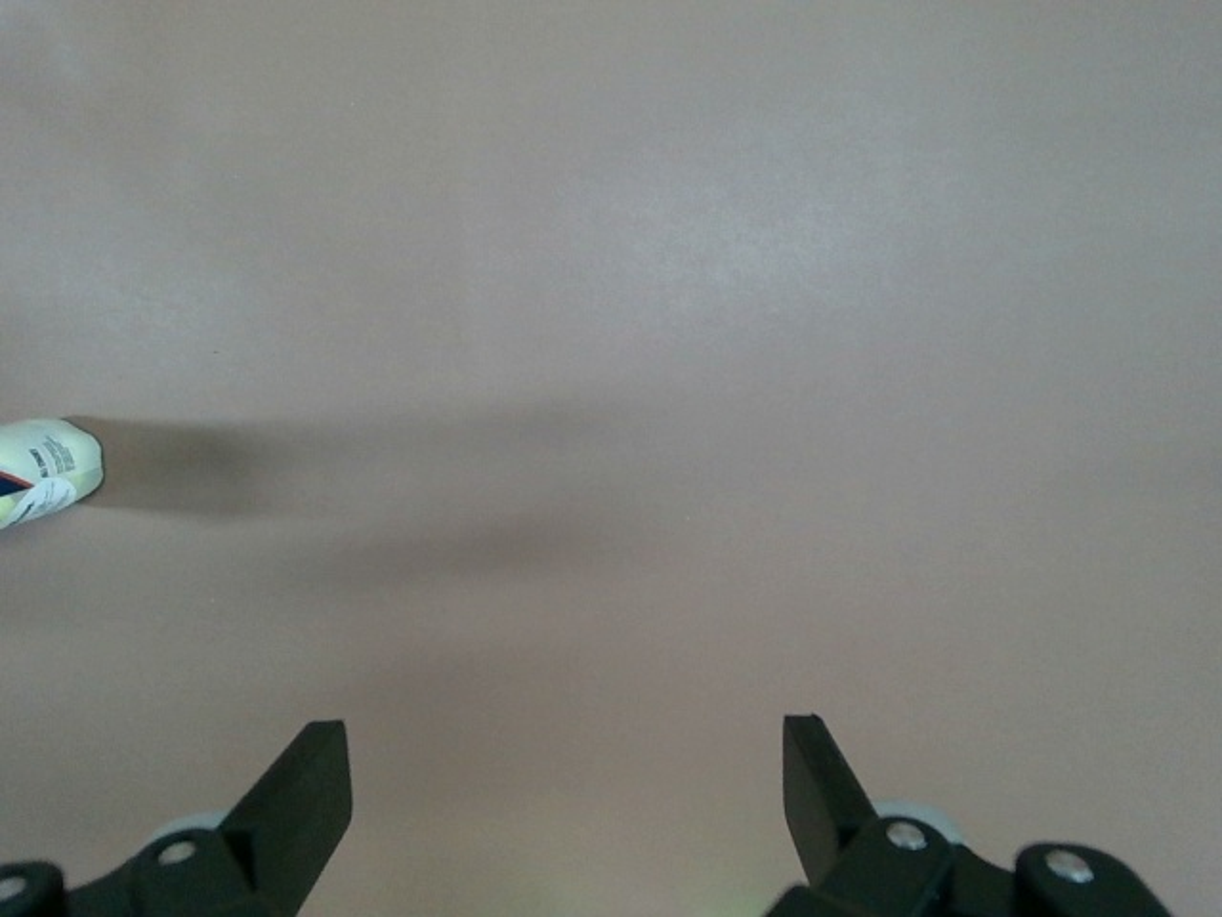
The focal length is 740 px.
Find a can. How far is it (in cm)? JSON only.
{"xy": [42, 470], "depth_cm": 54.0}
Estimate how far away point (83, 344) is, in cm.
58.7
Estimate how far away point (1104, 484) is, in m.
0.602
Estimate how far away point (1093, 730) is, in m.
0.647
